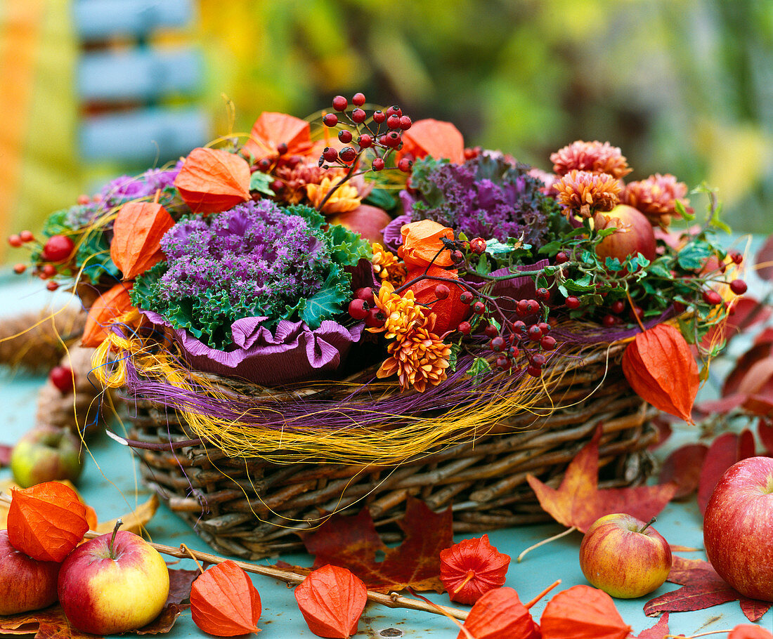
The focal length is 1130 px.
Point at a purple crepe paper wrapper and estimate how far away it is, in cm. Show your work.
Pixel: (270, 349)
Edges: (143, 314), (347, 349)
Size in the image = √((347 - 143)² + (349 - 314)²) = 207 px
True size ≈ 11.7 cm
Distance from the camera = focal length × true size / size in the image = 1130 × 11.7 / 207 = 63.9 cm
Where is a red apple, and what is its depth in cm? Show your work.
Pixel: (113, 584)
Edges: (60, 602), (165, 566)
Size in the image = √((165 - 60)² + (602 - 566)²) = 111 px
True size ≈ 6.0 cm
Distance from the camera = focal length × true size / size in the image = 1130 × 6.0 / 111 = 61.1 cm
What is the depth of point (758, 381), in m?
0.793
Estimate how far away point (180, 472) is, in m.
0.694
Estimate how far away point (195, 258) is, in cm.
67.5
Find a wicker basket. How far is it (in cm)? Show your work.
Pixel: (434, 479)
Edges: (164, 498), (651, 437)
Size in the image = √((651 - 164)² + (498 - 437)²) = 491 px
True size ≈ 30.2 cm
Distance from the camera = focal length × true size / size in the image = 1130 × 30.2 / 491 = 69.5 cm
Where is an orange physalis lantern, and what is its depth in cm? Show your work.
Pixel: (663, 370)
Edges: (644, 331), (689, 423)
Size in the image = √((689 - 644)² + (423 - 331)²) = 102 px
True size ≈ 6.3 cm
Distance from the camera = focal length × true size / size in the image = 1130 × 6.3 / 102 = 69.8 cm
